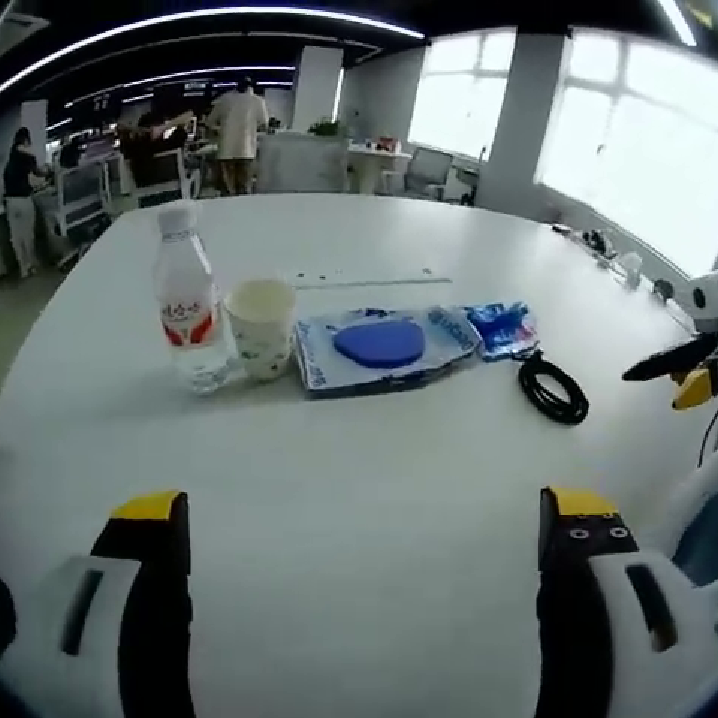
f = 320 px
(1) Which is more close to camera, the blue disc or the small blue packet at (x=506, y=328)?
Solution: blue disc
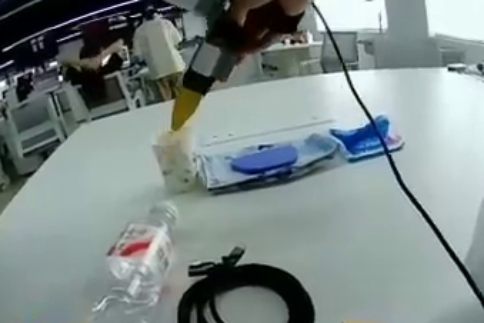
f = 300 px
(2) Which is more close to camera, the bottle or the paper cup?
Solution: bottle
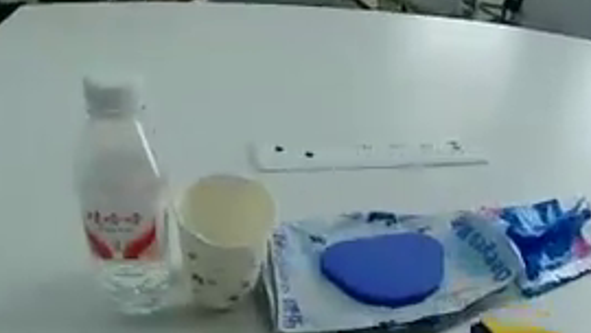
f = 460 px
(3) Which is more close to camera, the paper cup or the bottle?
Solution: bottle
